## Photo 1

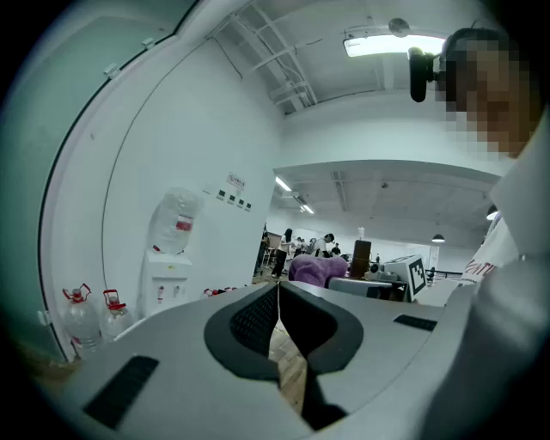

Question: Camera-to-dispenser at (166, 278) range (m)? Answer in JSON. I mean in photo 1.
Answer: {"value_m": 0.61}

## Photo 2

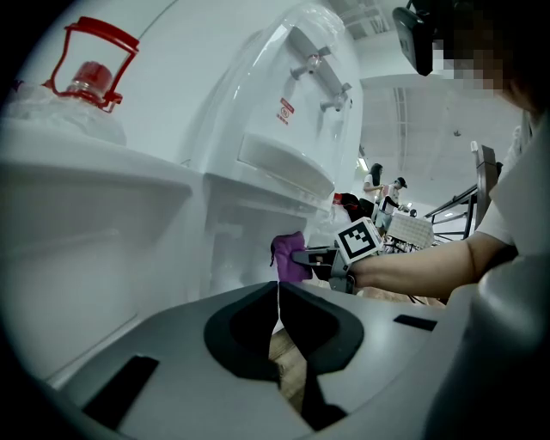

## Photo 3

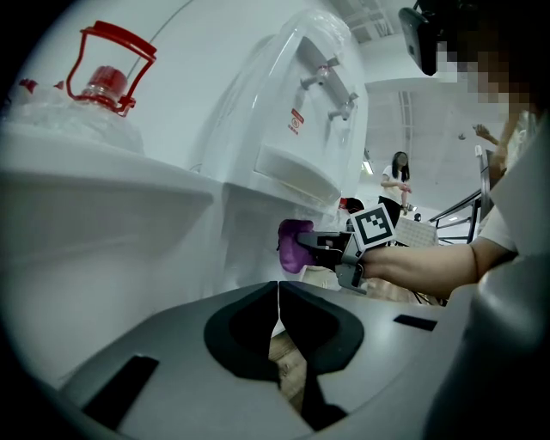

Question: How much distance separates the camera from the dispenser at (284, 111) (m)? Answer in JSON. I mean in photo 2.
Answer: {"value_m": 0.18}

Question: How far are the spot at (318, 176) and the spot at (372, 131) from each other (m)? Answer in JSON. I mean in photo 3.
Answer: {"value_m": 4.35}

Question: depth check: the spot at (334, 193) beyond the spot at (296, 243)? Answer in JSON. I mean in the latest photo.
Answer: {"value": false}

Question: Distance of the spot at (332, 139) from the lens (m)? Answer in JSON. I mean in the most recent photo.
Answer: {"value_m": 0.28}

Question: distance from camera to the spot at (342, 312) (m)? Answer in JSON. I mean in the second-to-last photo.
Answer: {"value_m": 0.06}

